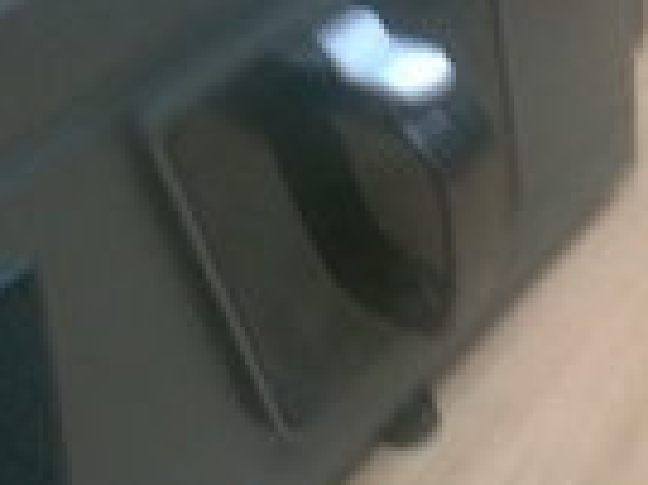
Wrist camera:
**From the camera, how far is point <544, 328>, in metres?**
0.237

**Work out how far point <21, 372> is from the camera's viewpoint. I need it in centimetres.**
8.5

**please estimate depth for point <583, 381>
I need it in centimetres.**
22.3

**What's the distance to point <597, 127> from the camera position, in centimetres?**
24.2

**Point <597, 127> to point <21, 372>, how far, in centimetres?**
18.5

